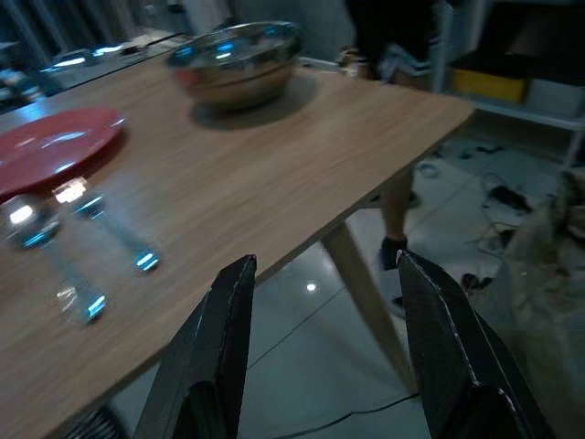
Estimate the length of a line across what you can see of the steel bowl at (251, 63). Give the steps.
Physical span ≈ 15.7 cm
Endpoints: (179, 84), (300, 49)
Apparent span = √((300 − 179)² + (84 − 49)²) = 126 px
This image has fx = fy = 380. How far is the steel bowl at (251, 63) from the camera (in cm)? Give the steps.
Depth = focal length × physical span / apparent span = 380 × 15.7 / 126 = 47.3 cm
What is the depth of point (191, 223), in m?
0.34
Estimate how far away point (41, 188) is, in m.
0.45
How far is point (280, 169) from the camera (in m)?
0.38
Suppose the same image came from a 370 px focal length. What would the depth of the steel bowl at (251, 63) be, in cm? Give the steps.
Depth = focal length × physical span / apparent span = 370 × 15.7 / 126 = 46.1 cm
